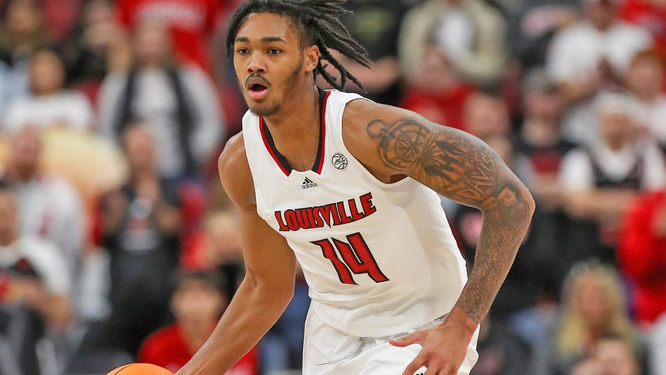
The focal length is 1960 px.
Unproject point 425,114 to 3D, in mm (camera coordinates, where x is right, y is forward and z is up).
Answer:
(784, 16484, 618)

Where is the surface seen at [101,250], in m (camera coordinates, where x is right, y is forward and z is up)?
(-1.83, 15.48, -0.50)

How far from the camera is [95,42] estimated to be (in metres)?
19.3

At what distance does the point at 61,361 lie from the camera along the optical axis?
1395 centimetres

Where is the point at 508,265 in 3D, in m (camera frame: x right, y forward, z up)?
(0.62, 6.91, -0.28)

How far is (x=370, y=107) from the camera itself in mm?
7246

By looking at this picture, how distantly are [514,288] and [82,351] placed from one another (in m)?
3.23

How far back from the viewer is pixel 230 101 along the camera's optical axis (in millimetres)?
19250

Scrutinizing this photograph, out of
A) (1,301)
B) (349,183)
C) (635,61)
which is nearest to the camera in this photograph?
(349,183)

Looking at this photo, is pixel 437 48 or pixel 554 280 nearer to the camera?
pixel 554 280

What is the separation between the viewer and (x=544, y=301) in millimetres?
14672

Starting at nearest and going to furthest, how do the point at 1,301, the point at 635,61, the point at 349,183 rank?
the point at 349,183 → the point at 1,301 → the point at 635,61

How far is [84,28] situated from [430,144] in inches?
531

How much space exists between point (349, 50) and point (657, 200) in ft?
22.5

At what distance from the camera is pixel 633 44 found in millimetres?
18000

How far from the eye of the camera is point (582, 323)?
43.5ft

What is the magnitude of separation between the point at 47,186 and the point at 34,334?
253cm

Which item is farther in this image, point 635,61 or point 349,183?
point 635,61

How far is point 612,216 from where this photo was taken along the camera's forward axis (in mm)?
14836

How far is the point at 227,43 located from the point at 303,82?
0.51 meters

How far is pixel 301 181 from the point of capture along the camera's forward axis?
7.48 metres

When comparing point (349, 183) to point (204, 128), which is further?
point (204, 128)

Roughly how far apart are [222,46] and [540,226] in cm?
610
